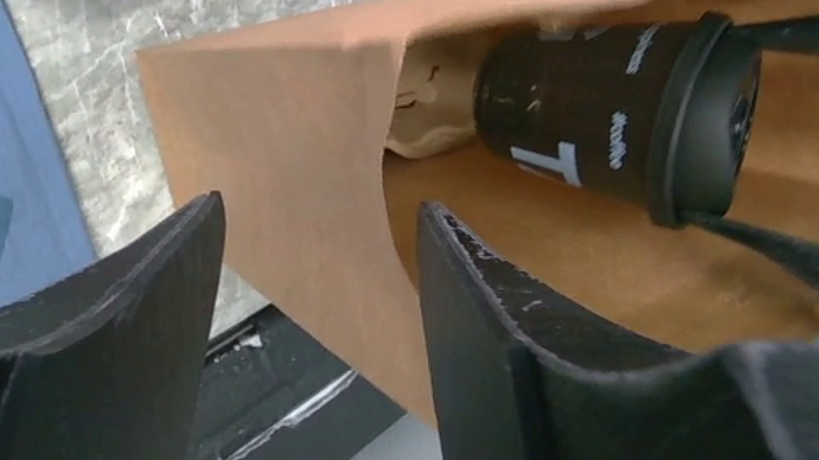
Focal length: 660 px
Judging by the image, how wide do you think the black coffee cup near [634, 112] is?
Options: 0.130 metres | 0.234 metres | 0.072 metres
0.072 metres
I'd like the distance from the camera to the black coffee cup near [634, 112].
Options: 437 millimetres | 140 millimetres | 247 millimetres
247 millimetres
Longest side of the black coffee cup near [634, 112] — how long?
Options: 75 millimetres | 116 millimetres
116 millimetres
